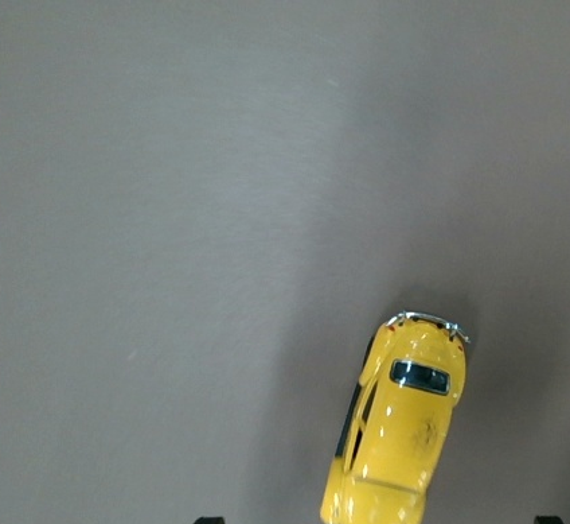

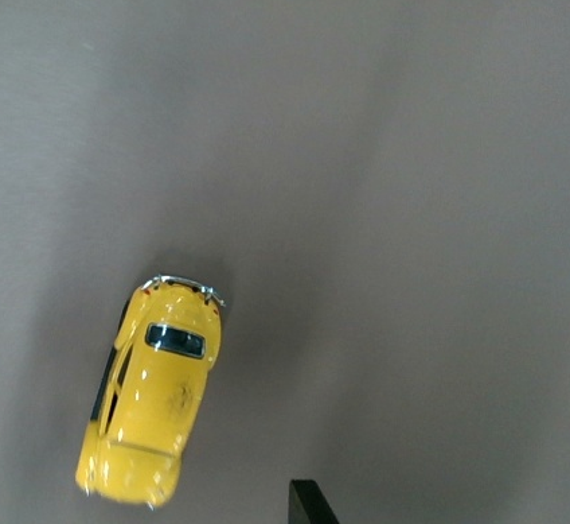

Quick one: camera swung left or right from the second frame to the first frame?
Left.
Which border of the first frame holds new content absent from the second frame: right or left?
Left.
